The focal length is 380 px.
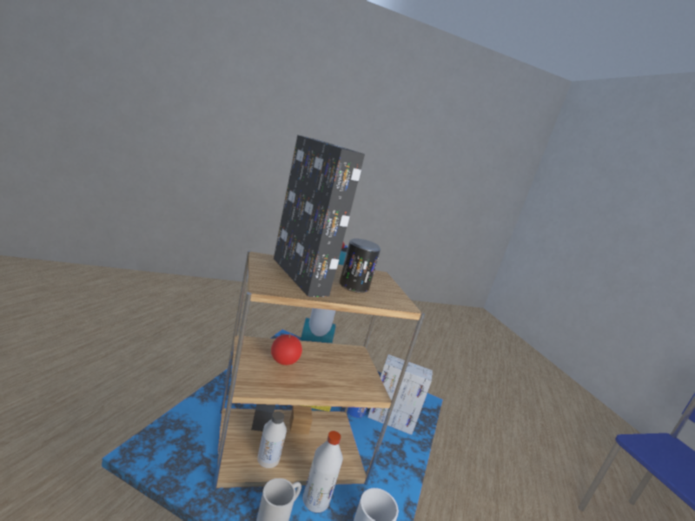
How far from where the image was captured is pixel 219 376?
1.251 m

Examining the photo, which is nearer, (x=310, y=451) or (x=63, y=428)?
(x=310, y=451)

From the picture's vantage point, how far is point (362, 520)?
2.674 feet

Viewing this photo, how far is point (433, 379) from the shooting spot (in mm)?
2760

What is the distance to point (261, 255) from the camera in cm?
94.5

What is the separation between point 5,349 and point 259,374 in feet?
6.462

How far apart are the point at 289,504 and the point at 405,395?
0.498 m

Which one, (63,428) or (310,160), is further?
(63,428)

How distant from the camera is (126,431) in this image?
5.654 feet

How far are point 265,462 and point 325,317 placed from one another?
0.479m

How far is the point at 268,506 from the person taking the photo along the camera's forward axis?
78.9cm

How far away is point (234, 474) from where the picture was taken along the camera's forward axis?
0.911 m

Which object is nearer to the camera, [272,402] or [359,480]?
[272,402]

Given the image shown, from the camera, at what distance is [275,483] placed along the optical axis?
84.7 cm

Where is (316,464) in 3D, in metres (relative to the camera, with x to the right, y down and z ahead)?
(-0.070, 0.460, 0.859)

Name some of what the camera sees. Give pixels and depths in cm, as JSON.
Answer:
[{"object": "can", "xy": [359, 266], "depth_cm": 84.3}, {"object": "bottle", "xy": [272, 441], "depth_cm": 92.5}, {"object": "block", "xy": [262, 416], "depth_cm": 103.9}]

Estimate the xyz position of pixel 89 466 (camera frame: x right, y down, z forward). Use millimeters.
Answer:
(-1040, 831, 1530)

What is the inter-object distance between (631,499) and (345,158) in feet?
8.336
